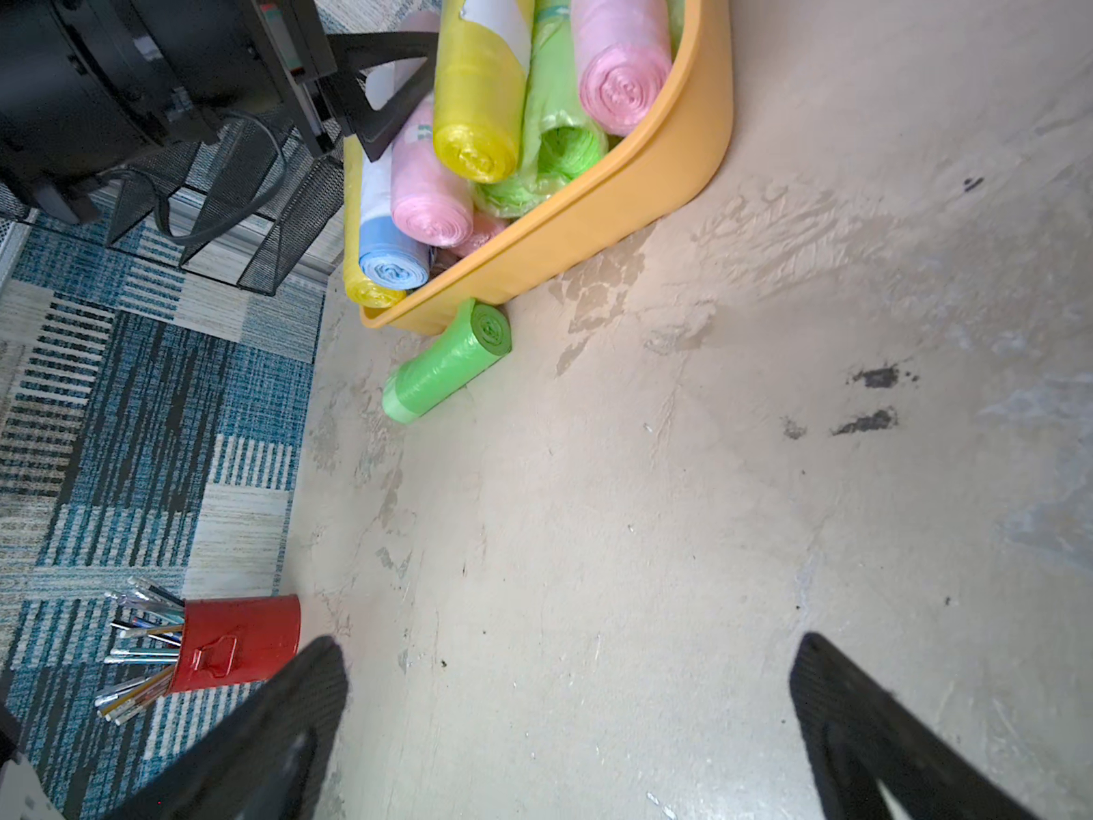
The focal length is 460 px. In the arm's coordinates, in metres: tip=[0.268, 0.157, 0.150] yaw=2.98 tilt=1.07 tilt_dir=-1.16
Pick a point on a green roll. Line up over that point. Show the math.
Green roll: pixel (445, 362)
Going straight down, the gripper lands at: (807, 635)
Error right in the image: about -0.232 m
Error up in the image: about 0.178 m
Image right, in the arm's axes = (cos(yaw), sin(yaw)) = (cos(2.98), sin(2.98)) = (-0.987, 0.161)
Image up, in the arm's axes = (-sin(yaw), cos(yaw)) = (-0.161, -0.987)
Move = error right * image right + error up * image up = -0.232 * (-0.987, 0.161) + 0.178 * (-0.161, -0.987) = (0.200, -0.213) m
Target = tip + move = (0.268, 0.157) + (0.200, -0.213) = (0.468, -0.056) m
Distance to move = sqrt(0.200^2 + (-0.213)^2) = 0.292 m
Lined up already (within 0.02 m)? 0.292 >= 0.02, so no
